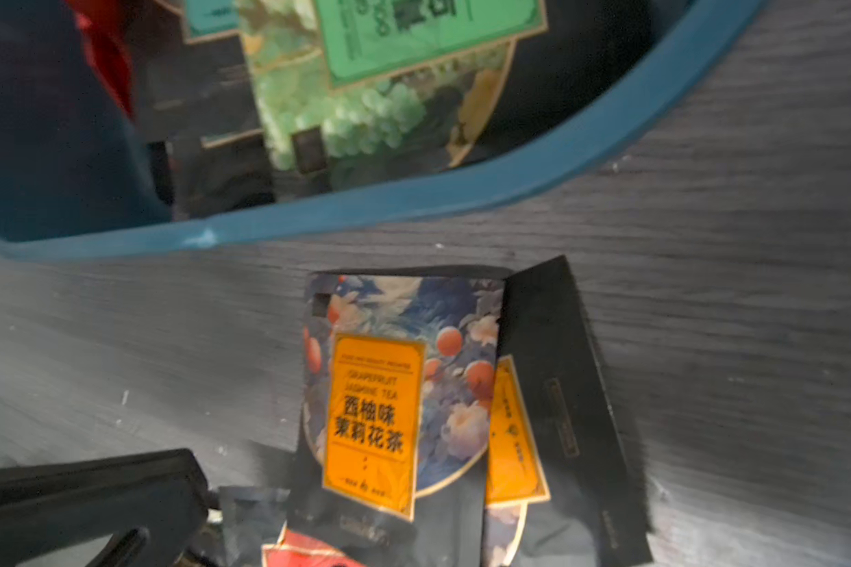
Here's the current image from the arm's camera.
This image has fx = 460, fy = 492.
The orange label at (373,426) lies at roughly 14 cm from the camera.
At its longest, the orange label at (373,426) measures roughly 5 cm.
